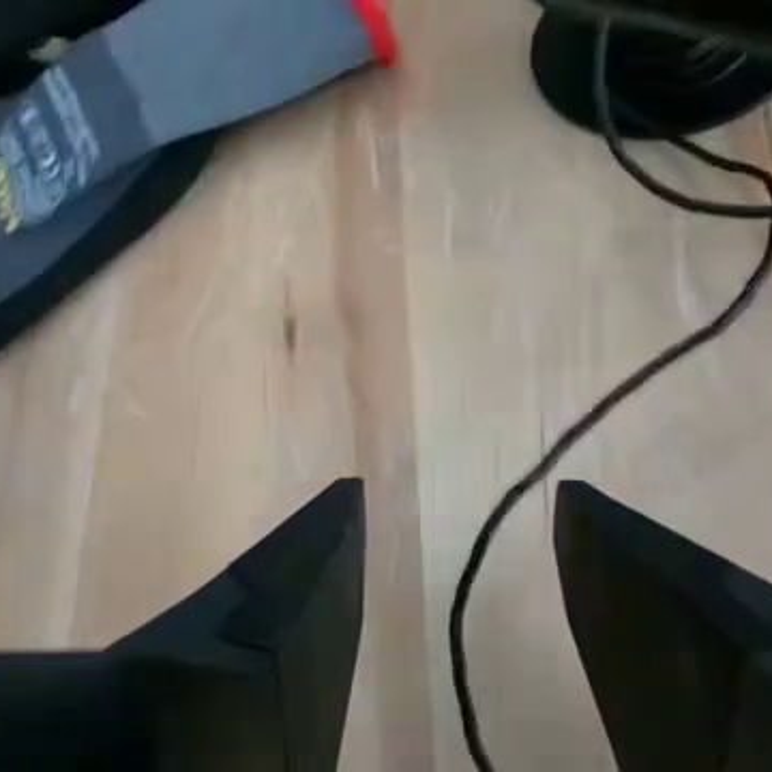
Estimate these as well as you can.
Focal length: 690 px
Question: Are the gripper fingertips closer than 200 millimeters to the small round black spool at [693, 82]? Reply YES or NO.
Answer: YES.

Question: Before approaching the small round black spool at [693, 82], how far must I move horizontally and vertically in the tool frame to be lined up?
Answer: 58 millimeters right and 66 millimeters up.

